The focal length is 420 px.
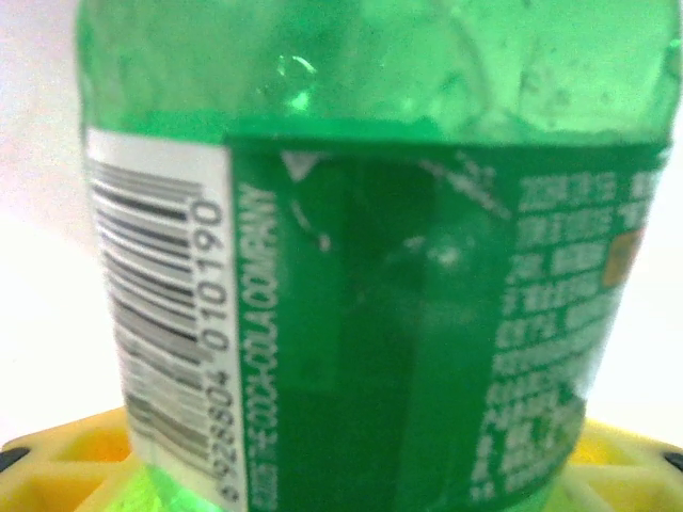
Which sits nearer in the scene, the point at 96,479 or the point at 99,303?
the point at 96,479

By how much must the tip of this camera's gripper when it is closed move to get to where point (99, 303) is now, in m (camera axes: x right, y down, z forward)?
(-0.061, -0.022, 0.010)

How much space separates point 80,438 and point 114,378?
0.163 feet

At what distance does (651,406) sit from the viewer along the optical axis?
11.3 centimetres

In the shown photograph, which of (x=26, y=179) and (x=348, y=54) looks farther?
(x=26, y=179)

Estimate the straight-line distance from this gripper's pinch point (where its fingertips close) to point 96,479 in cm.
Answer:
5.0

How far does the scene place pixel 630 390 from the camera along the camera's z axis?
111 mm

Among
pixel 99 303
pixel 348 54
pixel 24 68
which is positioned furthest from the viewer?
pixel 99 303

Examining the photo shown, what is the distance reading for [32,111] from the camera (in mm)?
85

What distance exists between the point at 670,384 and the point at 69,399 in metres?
0.16

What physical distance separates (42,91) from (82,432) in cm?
6.7

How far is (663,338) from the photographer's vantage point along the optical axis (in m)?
0.10

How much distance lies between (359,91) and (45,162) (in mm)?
73

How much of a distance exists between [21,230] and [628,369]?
0.504ft

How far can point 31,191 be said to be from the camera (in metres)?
0.09

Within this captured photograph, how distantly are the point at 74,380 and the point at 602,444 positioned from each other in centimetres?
12.5

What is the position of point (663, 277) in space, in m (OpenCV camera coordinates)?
(0.076, 0.005, 0.098)

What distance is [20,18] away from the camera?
0.258ft

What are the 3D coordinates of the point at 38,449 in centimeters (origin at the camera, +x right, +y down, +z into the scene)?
(-4.6, 3.0, 6.4)

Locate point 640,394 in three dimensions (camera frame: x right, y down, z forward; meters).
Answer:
(0.081, 0.037, 0.112)

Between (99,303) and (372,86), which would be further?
(99,303)

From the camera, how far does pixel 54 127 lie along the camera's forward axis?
86 mm

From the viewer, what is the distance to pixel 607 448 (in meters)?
0.07

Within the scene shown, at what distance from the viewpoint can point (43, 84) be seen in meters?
0.08

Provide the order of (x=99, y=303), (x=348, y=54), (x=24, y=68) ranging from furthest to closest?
(x=99, y=303) → (x=24, y=68) → (x=348, y=54)
